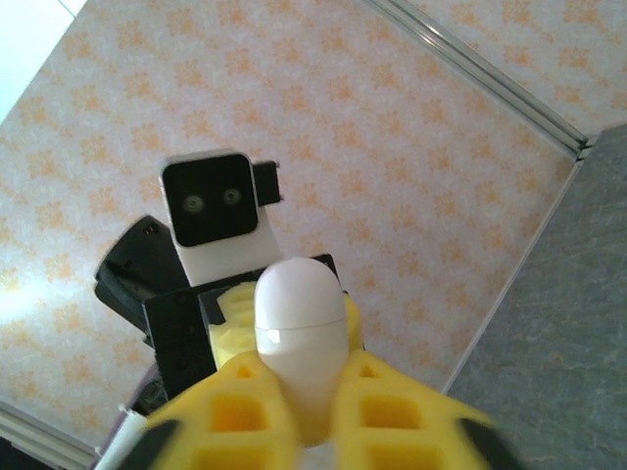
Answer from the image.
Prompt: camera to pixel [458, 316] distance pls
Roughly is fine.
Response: 79 centimetres.

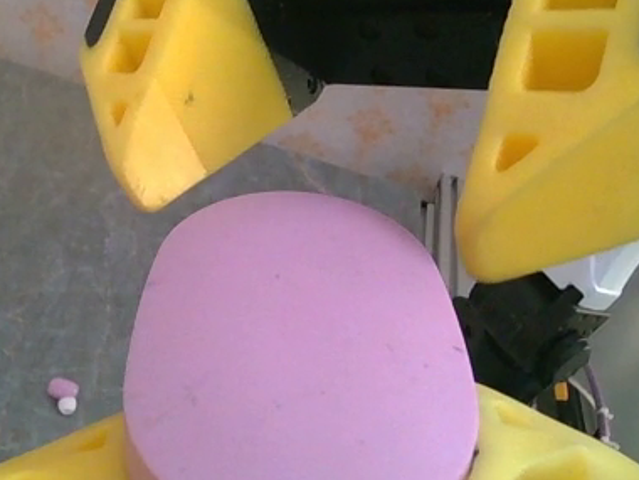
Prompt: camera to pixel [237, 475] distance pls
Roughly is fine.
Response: 6 centimetres.

